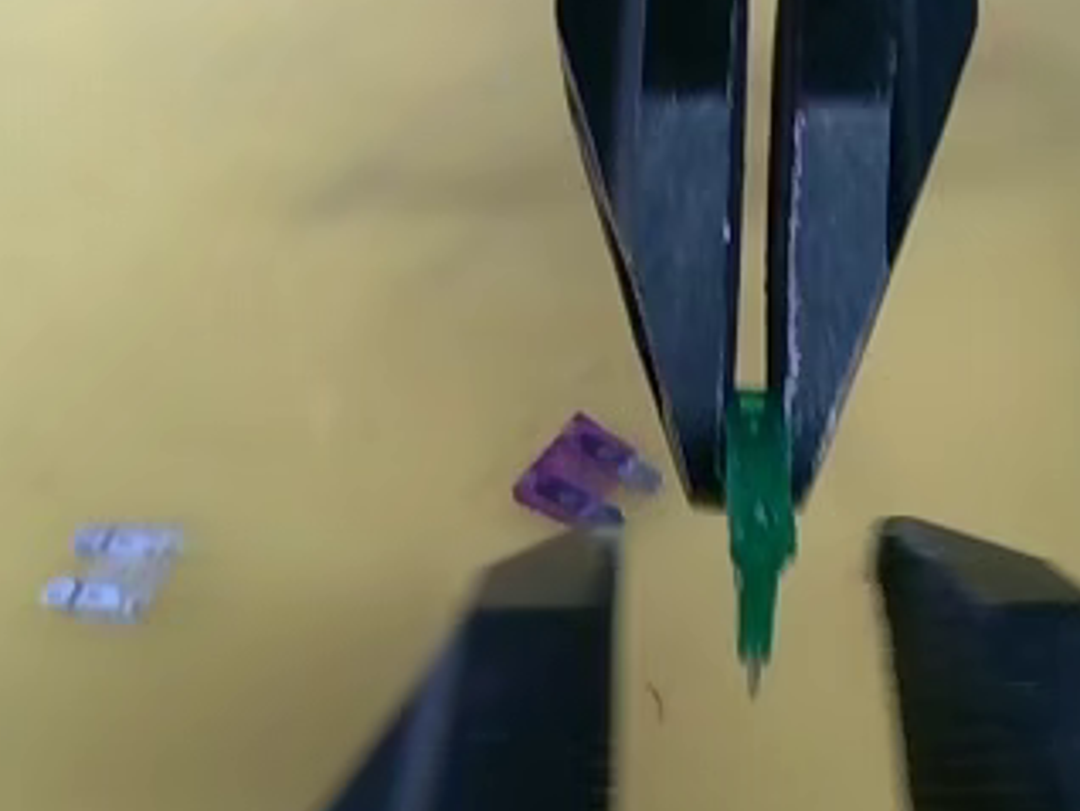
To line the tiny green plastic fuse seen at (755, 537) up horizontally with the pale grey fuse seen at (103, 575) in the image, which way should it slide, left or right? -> Left
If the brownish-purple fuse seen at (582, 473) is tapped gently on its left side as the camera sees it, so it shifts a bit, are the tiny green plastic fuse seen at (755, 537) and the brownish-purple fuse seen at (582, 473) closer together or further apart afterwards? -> Closer together
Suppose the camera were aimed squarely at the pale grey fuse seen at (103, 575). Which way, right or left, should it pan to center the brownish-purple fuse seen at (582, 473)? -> Right
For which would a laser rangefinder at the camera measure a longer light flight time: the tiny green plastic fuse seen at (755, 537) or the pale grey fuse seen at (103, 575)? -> The pale grey fuse
